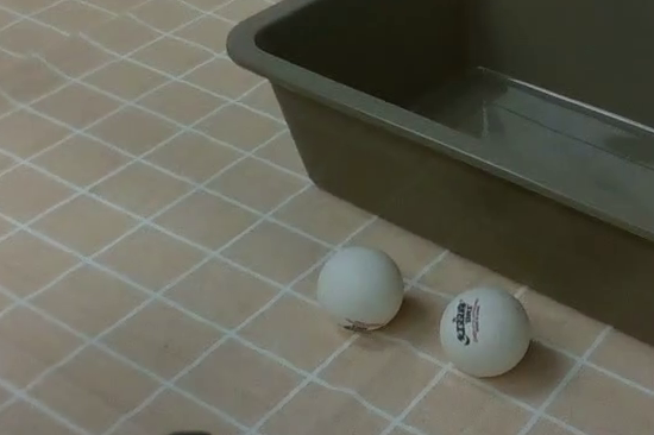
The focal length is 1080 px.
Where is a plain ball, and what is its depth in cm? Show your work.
Pixel: (362, 276)
Edge pixels: (329, 257), (393, 316)
Span in pixels = sqrt((393 - 329)^2 + (316 - 257)^2) = 87 px
Actual span: about 4.0 cm
Depth = focal length * actual span / span in pixels = 1080 * 4.0 / 87 = 49.7 cm
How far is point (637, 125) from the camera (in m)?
0.657
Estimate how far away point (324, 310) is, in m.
0.519
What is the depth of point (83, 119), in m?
0.662
